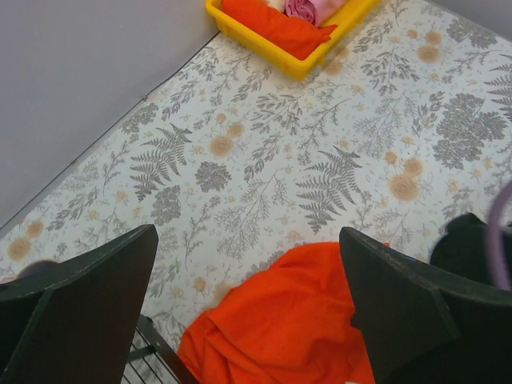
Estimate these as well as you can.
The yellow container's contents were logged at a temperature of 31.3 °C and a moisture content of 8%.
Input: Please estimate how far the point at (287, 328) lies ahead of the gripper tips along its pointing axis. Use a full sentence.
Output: The approach-axis offset between the TCP and the point at (287, 328) is 4.7 centimetres.
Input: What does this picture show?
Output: A gripper's two dark fingers are above a pale surface with a leaf and flower pattern, with a crumpled orange-red cloth between them and a yellow container holding more fabric at the top.
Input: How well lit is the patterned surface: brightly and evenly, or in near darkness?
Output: Brightly and fairly evenly
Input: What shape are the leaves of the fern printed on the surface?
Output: They are feathery, with many narrow leaflets along a central stem.
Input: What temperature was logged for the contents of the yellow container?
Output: 31.3 °C
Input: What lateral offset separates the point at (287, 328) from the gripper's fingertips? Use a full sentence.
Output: Measured left/right from the fingertips, the point at (287, 328) sits 5.1 centimetres to the right.
